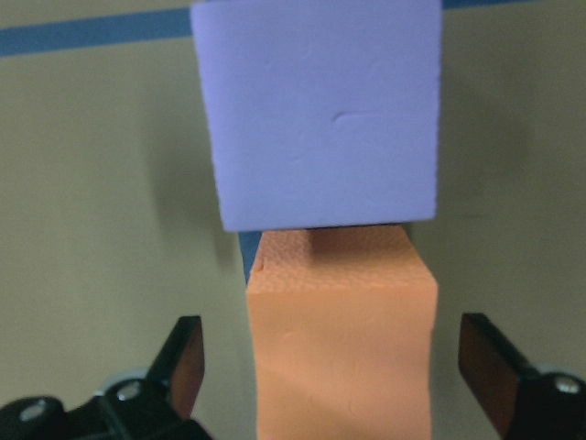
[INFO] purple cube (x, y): (320,110)
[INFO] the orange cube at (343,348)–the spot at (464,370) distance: 1.8 in.
